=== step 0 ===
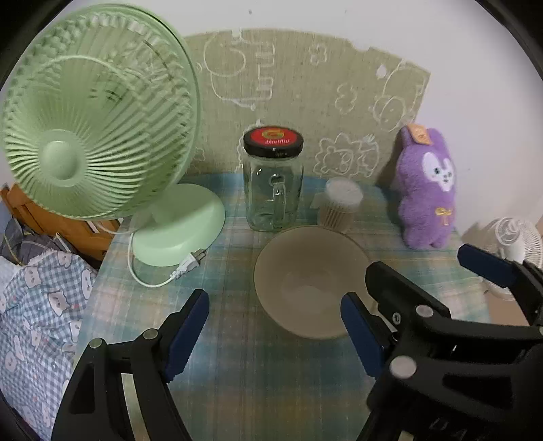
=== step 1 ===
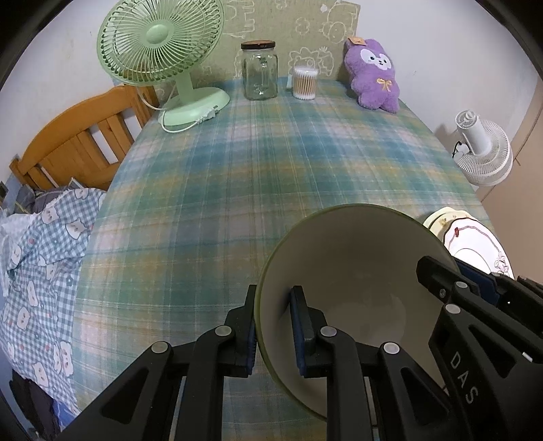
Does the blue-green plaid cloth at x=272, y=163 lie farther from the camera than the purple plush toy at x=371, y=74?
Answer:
no
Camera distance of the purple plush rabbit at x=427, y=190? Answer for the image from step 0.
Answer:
The distance from the camera to the purple plush rabbit at x=427, y=190 is 10.3 inches.
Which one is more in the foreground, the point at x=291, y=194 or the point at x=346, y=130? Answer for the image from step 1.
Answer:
The point at x=291, y=194 and the point at x=346, y=130 differ in depth, and the closer of them is the point at x=291, y=194.
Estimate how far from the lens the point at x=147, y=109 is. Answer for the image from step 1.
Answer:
The point at x=147, y=109 lies at roughly 16.9 inches from the camera.
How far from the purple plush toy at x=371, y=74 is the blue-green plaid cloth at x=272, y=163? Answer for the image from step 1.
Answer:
The segment joining the blue-green plaid cloth at x=272, y=163 and the purple plush toy at x=371, y=74 has a length of 14.1 inches.
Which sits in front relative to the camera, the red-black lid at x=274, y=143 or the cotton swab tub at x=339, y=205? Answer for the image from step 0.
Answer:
Checking the red-black lid at x=274, y=143 against the cotton swab tub at x=339, y=205, the one with less depth is the red-black lid.
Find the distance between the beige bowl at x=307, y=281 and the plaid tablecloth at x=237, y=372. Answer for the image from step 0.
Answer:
The 3D distance between the beige bowl at x=307, y=281 and the plaid tablecloth at x=237, y=372 comes to 5.2 inches.
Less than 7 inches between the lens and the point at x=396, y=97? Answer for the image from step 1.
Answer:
no
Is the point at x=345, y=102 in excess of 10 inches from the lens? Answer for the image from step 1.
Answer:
yes
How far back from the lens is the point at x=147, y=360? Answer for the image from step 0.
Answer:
The camera sees the point at x=147, y=360 at a depth of 2.2 inches.
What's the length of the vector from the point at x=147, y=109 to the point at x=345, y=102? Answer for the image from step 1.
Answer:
Measured in 3D, the distance from the point at x=147, y=109 to the point at x=345, y=102 is 20.9 inches.
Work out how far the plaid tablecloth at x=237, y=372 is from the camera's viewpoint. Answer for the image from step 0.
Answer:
The distance from the camera to the plaid tablecloth at x=237, y=372 comes out to 7.5 inches.
